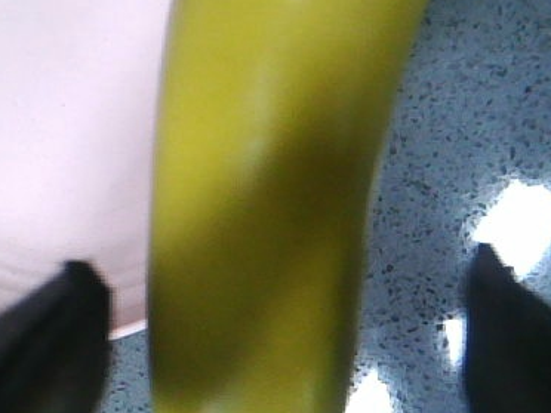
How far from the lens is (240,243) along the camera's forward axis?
0.101 m

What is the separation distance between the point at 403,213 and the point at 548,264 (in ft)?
0.168

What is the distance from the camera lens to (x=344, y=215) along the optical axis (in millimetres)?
102

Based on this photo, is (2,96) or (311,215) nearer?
(311,215)

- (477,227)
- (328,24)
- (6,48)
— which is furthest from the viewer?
(6,48)

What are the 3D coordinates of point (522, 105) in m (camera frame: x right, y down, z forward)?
(0.085, -0.035, 0.246)

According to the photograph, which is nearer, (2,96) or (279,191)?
(279,191)

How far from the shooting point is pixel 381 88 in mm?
97

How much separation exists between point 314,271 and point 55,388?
0.037 m

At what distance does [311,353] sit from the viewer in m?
0.108

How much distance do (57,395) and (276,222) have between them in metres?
0.035

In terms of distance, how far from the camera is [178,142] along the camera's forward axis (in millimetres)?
104

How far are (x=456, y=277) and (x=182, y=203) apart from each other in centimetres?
16.5

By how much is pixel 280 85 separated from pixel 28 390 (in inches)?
1.87

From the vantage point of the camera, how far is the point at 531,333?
95 millimetres

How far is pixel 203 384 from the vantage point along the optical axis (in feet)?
0.363

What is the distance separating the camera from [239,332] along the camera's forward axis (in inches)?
4.16

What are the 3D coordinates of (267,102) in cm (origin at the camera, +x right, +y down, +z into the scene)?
(-0.1, -1.3, 9.4)

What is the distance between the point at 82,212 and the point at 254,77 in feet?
0.617

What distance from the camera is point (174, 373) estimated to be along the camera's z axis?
0.113 m

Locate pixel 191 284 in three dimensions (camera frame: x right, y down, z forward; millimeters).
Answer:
(-12, 11, 106)

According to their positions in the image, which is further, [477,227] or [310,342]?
[477,227]

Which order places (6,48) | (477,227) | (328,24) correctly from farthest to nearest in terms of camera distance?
(6,48) > (477,227) > (328,24)
